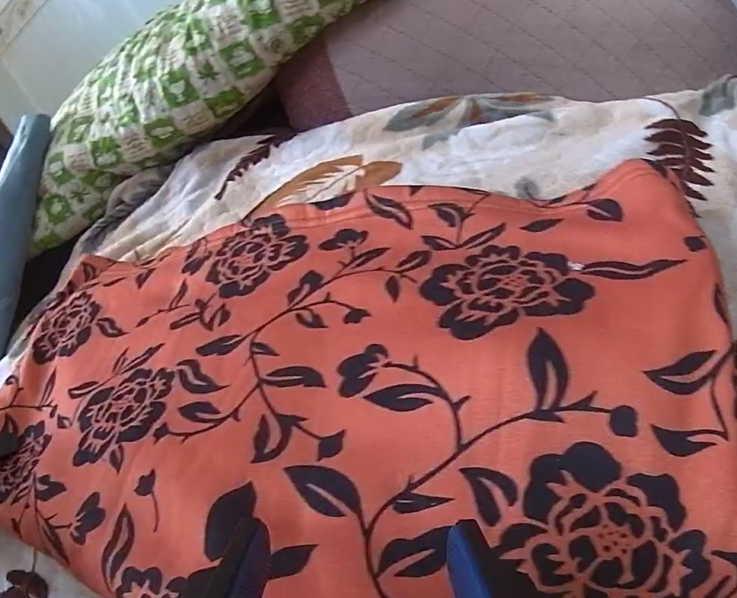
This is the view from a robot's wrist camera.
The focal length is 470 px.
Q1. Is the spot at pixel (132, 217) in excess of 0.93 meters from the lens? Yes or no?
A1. No.

